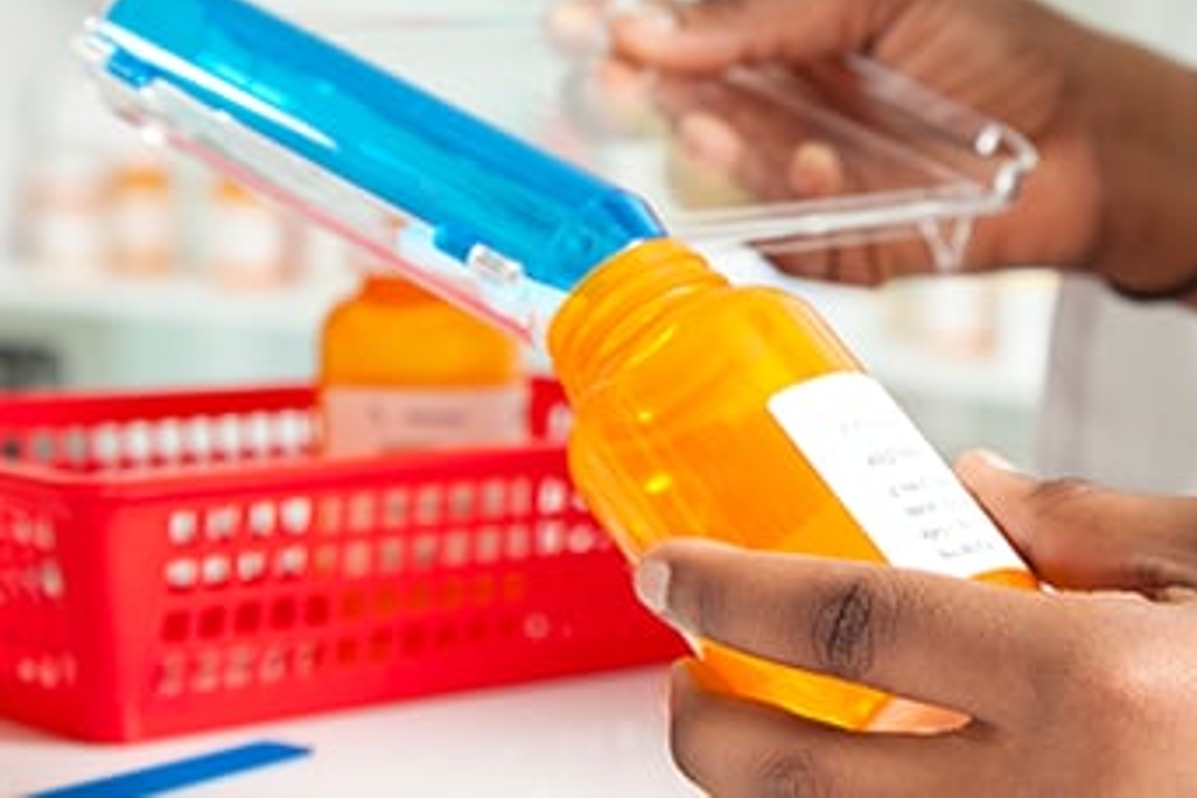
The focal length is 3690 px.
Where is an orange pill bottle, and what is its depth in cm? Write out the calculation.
Pixel: (754, 442)
Edge pixels: (579, 288), (1030, 586)
Size in pixels = sqrt((1030 - 579)^2 + (586 - 288)^2) = 541 px
True size: about 8.7 cm
Depth = focal length * true size / size in pixels = 3690 * 8.7 / 541 = 59.3 cm
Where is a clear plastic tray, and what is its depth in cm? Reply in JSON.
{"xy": [666, 120], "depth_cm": 82.8}
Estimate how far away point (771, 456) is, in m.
0.584
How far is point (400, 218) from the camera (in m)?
0.654
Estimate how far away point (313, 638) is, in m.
0.702
